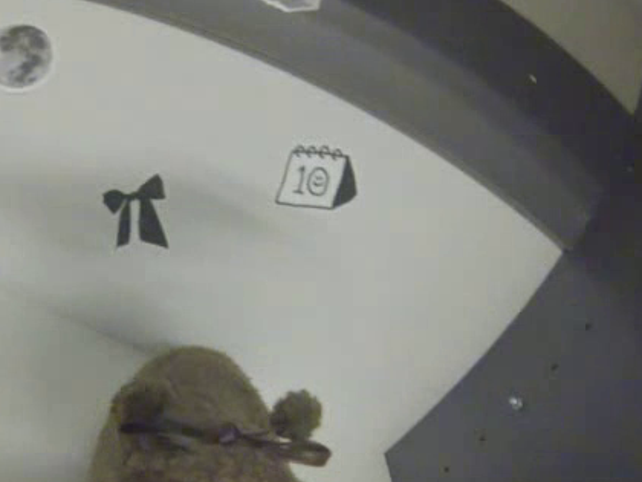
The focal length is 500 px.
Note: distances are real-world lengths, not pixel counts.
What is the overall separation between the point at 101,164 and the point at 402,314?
197 millimetres

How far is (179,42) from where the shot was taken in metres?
0.225

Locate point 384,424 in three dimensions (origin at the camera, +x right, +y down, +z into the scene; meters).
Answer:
(0.053, 0.137, 0.321)

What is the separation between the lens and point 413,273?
286 mm

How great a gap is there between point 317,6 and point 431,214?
137 mm

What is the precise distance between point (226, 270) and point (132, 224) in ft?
0.196

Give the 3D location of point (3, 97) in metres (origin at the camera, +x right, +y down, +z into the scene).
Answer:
(-0.157, -0.097, 0.214)

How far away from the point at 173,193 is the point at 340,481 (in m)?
0.227

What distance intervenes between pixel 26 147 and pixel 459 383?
1.026ft

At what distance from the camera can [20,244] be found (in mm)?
241

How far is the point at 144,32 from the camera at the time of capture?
220mm

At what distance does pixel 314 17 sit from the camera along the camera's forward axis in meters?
0.234

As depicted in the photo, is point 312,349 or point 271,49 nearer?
point 271,49

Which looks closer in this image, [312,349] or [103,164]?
[103,164]

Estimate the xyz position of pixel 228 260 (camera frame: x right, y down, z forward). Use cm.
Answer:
(-5.1, 1.3, 26.6)

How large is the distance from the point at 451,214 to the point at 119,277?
0.646ft

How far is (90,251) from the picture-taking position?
0.251m

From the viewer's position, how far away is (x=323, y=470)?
0.292 metres

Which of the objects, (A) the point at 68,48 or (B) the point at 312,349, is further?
(B) the point at 312,349

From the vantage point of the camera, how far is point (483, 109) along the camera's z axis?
26.3cm

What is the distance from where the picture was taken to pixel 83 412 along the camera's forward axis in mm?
206
